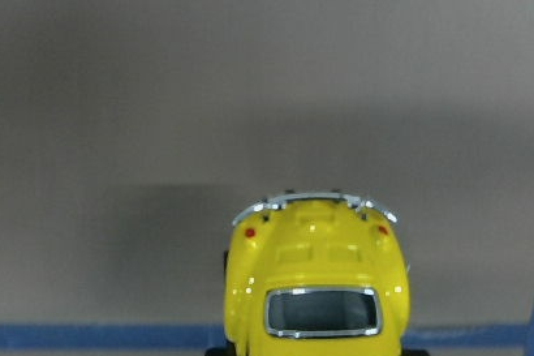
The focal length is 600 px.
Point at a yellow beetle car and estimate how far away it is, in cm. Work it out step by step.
Pixel: (318, 287)
Edge pixels: (227, 335), (400, 335)
Size in the image = 400 - 227 = 173 px
Real size: about 3.9 cm
Depth = focal length * real size / size in the image = 600 * 3.9 / 173 = 13.5 cm
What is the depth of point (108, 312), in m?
0.203
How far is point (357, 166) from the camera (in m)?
0.198
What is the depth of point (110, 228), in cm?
19.5
